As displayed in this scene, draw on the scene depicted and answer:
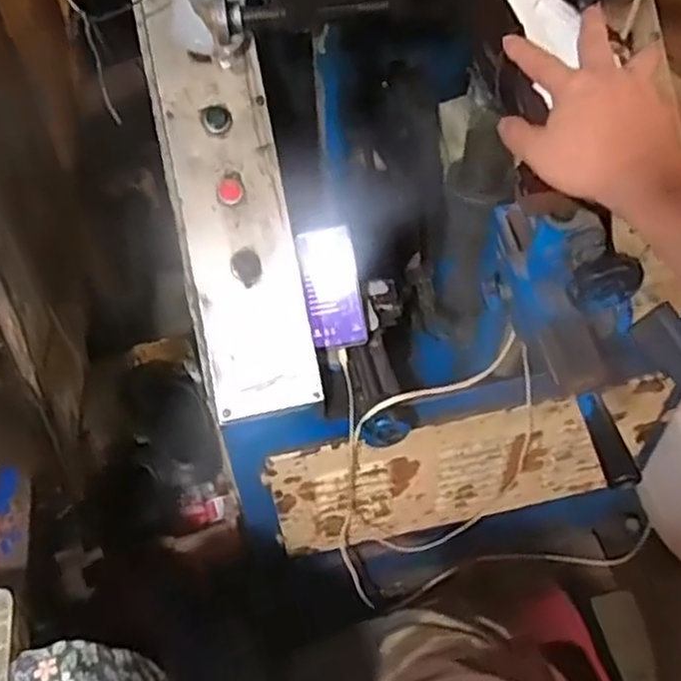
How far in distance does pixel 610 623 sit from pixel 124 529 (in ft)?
2.71

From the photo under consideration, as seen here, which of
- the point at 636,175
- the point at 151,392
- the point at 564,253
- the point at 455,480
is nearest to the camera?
the point at 636,175

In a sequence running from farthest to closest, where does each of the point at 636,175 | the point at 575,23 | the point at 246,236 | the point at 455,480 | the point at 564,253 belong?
the point at 455,480, the point at 246,236, the point at 564,253, the point at 575,23, the point at 636,175

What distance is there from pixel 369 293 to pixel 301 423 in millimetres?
212

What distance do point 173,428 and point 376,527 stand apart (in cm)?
38.9

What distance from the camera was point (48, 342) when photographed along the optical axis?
79.3 centimetres

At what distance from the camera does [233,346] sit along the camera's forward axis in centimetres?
86.9

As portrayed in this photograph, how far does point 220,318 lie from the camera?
86.7 cm

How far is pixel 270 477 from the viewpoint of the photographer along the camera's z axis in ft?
3.17

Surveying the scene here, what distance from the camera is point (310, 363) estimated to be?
2.895 ft

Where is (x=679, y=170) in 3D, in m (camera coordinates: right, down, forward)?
(0.188, -0.095, 0.403)

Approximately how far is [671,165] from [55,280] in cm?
68.6

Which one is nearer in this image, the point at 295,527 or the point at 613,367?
the point at 613,367

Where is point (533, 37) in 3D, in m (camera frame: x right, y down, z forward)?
(0.145, -0.228, 0.537)

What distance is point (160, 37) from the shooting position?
0.85 meters

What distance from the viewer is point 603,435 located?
0.60m

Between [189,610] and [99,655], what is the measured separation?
758mm

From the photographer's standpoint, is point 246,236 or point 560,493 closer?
point 246,236

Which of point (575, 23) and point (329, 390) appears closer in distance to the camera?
point (575, 23)

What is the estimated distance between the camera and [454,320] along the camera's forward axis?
3.121 ft

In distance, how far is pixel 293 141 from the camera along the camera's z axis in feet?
3.48

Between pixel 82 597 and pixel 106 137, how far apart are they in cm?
101.6

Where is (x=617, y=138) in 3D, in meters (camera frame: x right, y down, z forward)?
(0.165, -0.121, 0.429)
